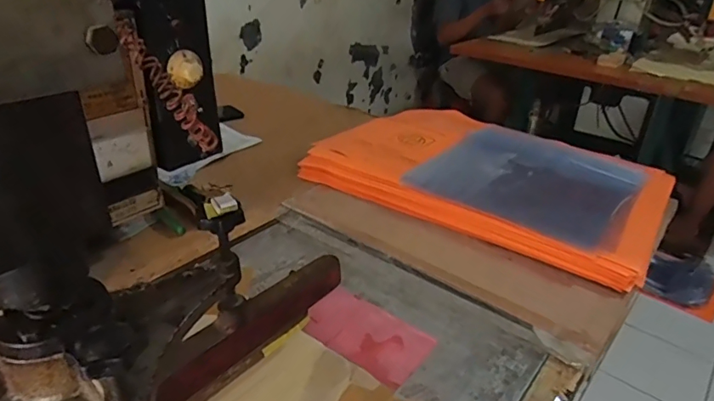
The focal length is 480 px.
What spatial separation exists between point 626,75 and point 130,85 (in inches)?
80.92

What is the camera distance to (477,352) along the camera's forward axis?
498 millimetres

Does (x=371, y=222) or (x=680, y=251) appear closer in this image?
(x=371, y=222)

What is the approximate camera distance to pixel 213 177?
2.679 ft

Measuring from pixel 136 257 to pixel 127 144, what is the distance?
167 millimetres

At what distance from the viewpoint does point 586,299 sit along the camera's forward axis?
575 millimetres

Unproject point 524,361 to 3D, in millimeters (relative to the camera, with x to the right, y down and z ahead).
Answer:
(169, 162, 487)

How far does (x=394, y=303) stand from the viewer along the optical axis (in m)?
0.562

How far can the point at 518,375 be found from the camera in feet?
1.549

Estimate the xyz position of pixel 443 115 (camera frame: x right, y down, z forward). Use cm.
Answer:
(17.9, -17.7, 100.6)

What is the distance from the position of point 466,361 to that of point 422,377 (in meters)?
0.054

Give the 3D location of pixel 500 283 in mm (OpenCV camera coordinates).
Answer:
(174, 101, 589)

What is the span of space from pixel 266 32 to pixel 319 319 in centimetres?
178.3

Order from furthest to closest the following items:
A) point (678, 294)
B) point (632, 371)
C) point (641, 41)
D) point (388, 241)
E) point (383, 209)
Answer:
point (641, 41)
point (678, 294)
point (632, 371)
point (383, 209)
point (388, 241)

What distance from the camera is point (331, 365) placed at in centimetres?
47.5

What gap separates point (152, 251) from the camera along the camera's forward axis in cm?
64.5

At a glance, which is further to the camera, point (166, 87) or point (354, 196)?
point (354, 196)

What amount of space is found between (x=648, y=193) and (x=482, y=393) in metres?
0.512

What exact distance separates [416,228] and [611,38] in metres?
1.992

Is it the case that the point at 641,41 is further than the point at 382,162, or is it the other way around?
the point at 641,41

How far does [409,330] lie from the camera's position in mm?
521

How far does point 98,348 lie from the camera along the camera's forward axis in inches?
9.17

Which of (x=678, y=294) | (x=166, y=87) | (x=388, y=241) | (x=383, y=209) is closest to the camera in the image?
(x=166, y=87)
